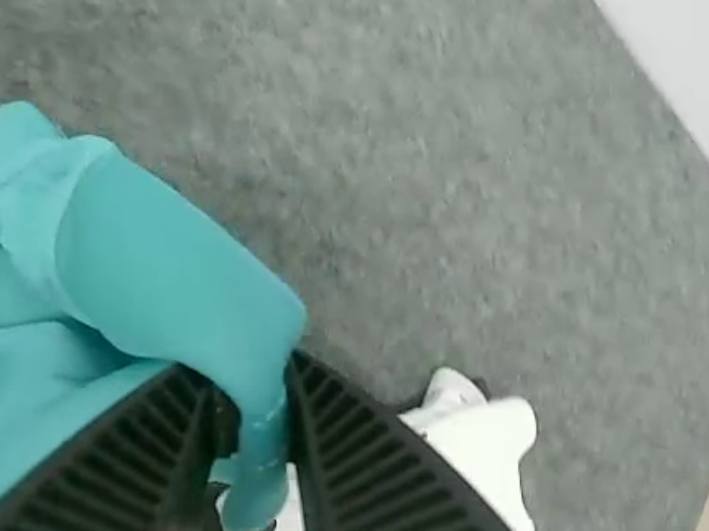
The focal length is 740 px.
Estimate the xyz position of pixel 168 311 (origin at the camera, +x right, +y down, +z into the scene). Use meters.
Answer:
(-0.032, 0.008, 0.128)

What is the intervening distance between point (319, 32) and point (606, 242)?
234 millimetres

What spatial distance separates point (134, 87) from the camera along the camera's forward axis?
0.311m

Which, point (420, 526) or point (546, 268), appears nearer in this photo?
point (420, 526)

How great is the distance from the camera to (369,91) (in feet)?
1.243

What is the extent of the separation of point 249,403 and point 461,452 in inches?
9.78

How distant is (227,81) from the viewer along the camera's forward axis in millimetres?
335

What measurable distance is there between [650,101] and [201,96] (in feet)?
1.049

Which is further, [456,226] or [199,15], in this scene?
[456,226]

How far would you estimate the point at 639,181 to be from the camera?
1.628 ft

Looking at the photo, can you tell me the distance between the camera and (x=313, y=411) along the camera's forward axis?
0.115 m

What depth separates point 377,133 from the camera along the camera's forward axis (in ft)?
1.253

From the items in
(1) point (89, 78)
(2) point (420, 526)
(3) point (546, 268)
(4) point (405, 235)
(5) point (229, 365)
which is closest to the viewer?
(2) point (420, 526)

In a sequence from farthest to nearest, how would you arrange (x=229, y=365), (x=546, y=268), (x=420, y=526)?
(x=546, y=268) > (x=229, y=365) > (x=420, y=526)

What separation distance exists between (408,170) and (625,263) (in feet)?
0.595

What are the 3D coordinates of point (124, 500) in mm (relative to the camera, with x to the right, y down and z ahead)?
(-29, 30, 94)

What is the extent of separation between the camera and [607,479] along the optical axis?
1.574 feet

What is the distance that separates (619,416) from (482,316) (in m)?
0.132

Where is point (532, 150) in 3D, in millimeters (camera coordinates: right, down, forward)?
(105, -68, 444)

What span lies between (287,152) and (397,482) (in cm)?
26.9

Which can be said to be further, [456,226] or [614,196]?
[614,196]

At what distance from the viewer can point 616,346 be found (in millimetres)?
485

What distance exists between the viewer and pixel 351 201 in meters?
0.374
